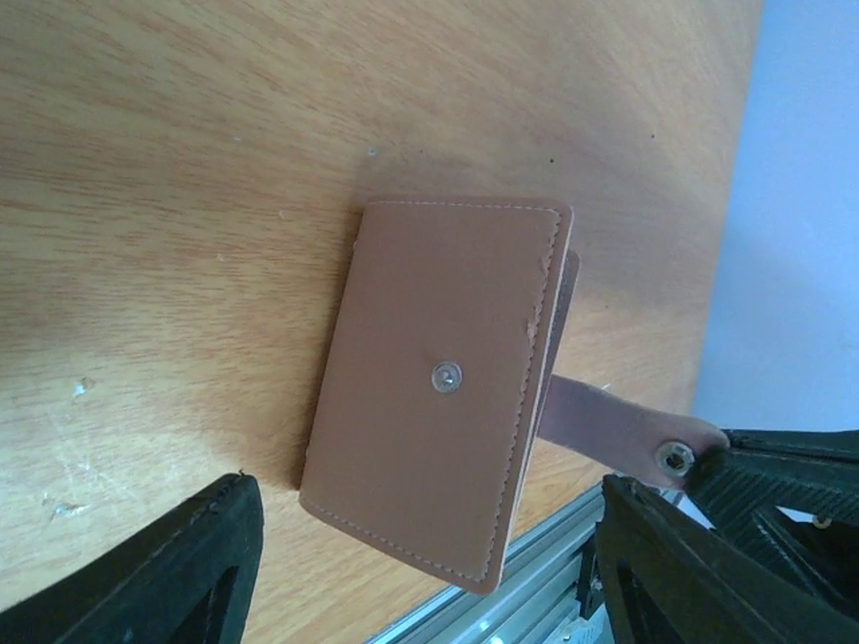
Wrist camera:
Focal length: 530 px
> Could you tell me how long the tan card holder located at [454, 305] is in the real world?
~10.7 centimetres
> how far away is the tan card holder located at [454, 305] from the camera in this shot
~15.4 centimetres
